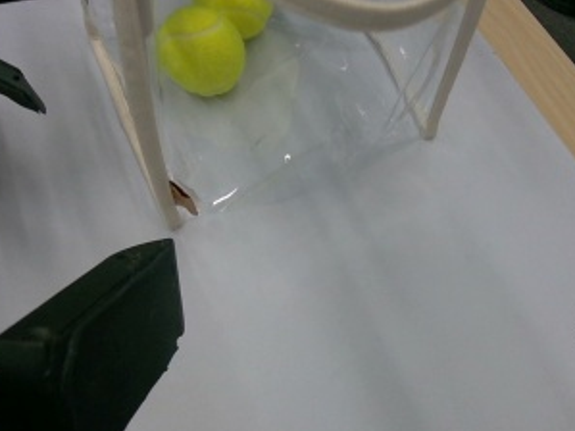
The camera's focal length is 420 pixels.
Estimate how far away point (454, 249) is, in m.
0.326
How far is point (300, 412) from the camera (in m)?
0.269
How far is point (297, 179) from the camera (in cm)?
33.7
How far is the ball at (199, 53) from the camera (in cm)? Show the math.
Actual span ≈ 6.4 cm
Endpoints: (173, 80), (231, 22)
Span in the image = sqrt((231 - 173)^2 + (80 - 22)^2) = 82 px
Distance = focal length * actual span / span in the image = 420 * 6.4 / 82 = 32.8 cm
